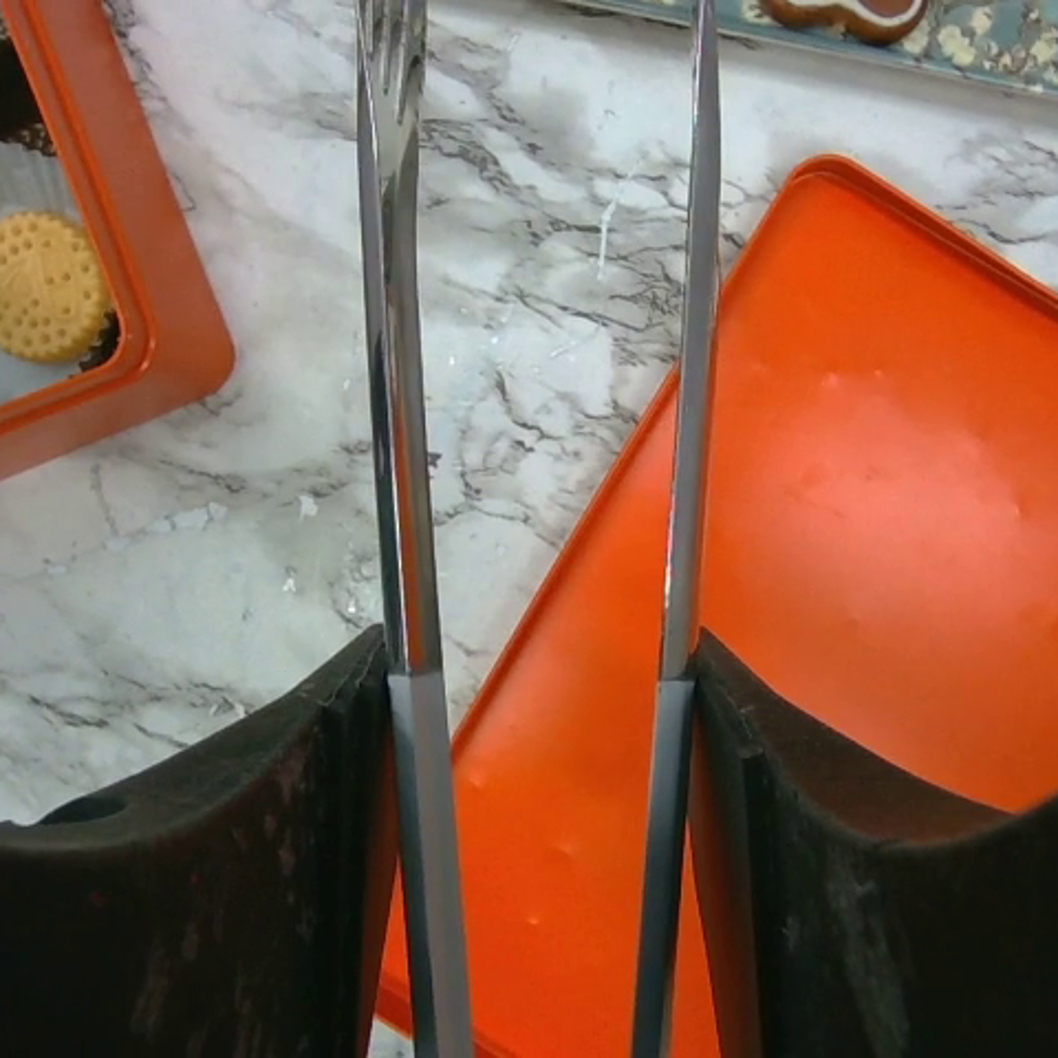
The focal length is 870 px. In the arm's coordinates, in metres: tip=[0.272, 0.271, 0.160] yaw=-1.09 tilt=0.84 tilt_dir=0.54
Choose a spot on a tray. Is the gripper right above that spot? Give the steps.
Tray: at (995, 519)
Spot straight below the gripper: (594, 580)
Error right in the picture ≈ 0.130 m
Error up in the picture ≈ 0.019 m
Picture right, in the arm's axes = (cos(yaw), sin(yaw)) = (cos(-1.09), sin(-1.09)) = (0.462, -0.887)
Picture up, in the arm's axes = (-sin(yaw), cos(yaw)) = (0.887, 0.462)
Move = error right × picture right + error up × picture up = 0.130 × (0.462, -0.887) + 0.019 × (0.887, 0.462) = (0.077, -0.107) m
Goal = tip + move = (0.272, 0.271) + (0.077, -0.107) = (0.349, 0.164) m
Distance to move = √(0.077² + (-0.107)²) = 0.132 m
Lined up (within 0.02 m)? 0.132 ≥ 0.02, so no
